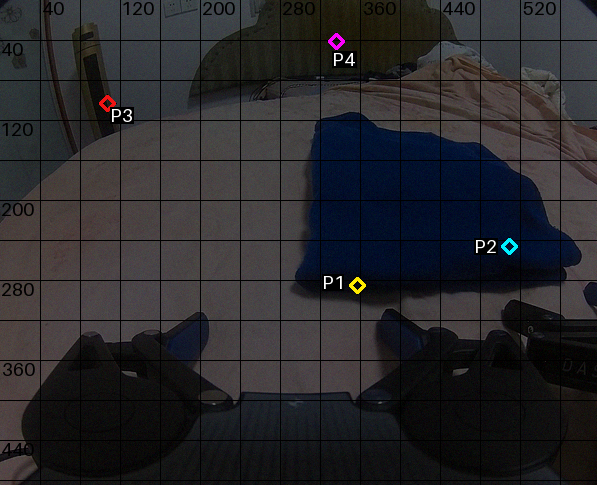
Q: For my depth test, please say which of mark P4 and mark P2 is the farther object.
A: Mark P4
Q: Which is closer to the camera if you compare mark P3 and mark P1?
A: Mark P1
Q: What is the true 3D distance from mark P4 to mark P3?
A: 117 cm
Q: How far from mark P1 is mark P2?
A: 10 cm
